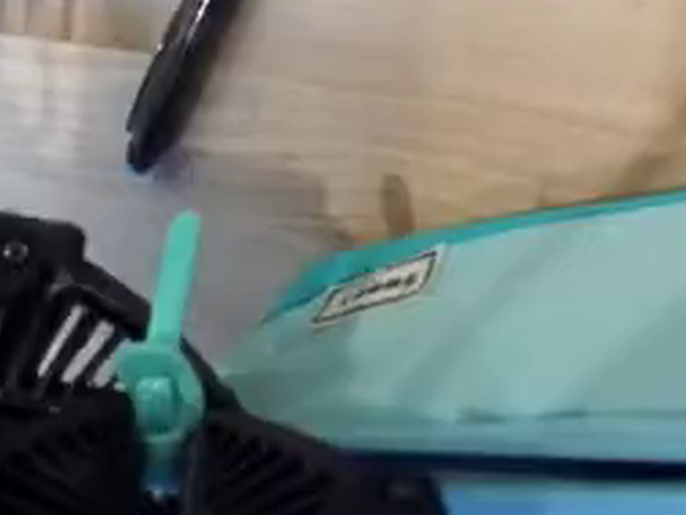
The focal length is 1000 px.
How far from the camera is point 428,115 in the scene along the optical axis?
0.943ft

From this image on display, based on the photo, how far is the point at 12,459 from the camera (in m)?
0.15

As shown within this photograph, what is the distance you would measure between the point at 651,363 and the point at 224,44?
0.553 feet

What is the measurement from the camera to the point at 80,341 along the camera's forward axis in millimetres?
201

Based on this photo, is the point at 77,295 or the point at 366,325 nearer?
the point at 77,295

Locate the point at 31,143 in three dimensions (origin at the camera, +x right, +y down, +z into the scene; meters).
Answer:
(-0.110, -0.041, 0.344)

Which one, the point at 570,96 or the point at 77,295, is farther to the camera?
the point at 570,96

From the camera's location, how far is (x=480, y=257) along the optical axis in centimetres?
24.2

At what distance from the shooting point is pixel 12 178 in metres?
0.35

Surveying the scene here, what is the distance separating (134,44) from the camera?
323 mm

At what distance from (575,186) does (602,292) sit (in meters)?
0.07

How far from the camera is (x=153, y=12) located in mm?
319

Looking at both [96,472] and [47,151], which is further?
[47,151]

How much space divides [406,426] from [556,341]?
3.5 cm

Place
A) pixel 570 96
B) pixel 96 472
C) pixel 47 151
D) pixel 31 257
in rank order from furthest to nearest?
pixel 47 151 > pixel 570 96 > pixel 31 257 > pixel 96 472

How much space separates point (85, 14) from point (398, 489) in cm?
23.4

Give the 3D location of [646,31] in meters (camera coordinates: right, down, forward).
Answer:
(0.071, -0.054, 0.265)

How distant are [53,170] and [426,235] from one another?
143mm

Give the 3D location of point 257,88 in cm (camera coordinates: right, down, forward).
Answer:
(-2.7, -5.1, 30.7)

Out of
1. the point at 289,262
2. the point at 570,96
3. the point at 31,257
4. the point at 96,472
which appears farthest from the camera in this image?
the point at 289,262

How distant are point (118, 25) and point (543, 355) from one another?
188 millimetres

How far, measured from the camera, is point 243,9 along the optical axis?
1.004 ft

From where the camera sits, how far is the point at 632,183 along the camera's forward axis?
26.9 cm
